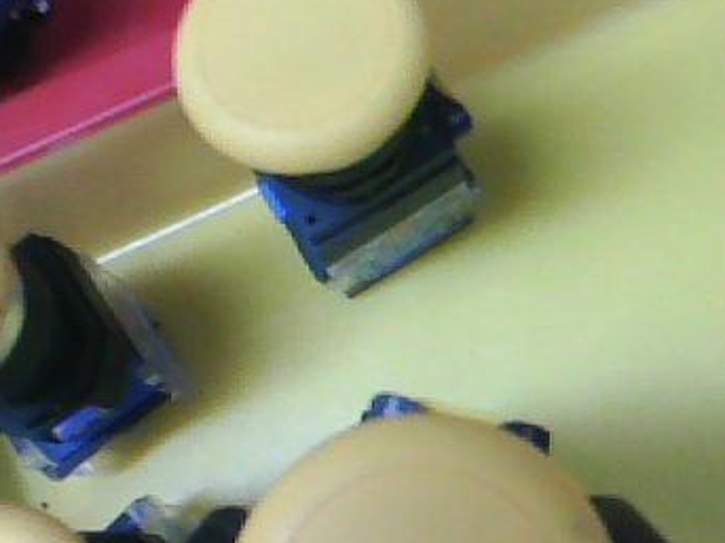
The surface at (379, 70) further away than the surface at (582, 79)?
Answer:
No
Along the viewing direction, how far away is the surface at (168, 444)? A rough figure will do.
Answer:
0.22 metres
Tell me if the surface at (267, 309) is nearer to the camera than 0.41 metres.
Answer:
Yes
